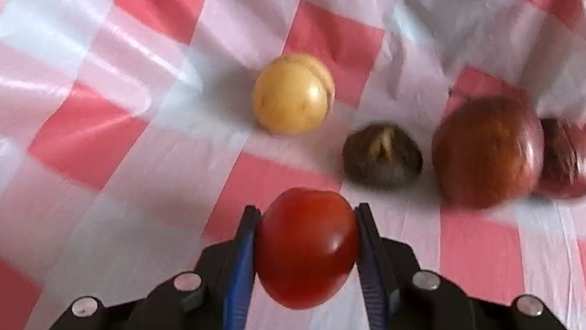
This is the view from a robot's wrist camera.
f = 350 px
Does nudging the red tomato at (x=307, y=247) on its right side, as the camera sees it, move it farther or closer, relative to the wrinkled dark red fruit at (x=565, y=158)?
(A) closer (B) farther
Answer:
(B) farther
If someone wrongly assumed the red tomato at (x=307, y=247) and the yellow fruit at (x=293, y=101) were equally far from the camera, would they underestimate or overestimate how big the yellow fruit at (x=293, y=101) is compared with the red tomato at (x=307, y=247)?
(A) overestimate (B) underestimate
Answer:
(B) underestimate
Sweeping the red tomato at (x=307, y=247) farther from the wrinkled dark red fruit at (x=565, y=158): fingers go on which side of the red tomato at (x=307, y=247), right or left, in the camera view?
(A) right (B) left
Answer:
(A) right
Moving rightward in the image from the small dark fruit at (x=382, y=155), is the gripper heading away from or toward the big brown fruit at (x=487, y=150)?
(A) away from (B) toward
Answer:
(B) toward
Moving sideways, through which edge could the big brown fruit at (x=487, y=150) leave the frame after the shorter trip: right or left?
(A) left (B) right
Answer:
(B) right
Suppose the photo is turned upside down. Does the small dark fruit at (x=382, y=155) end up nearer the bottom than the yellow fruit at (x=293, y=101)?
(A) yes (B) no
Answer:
(B) no
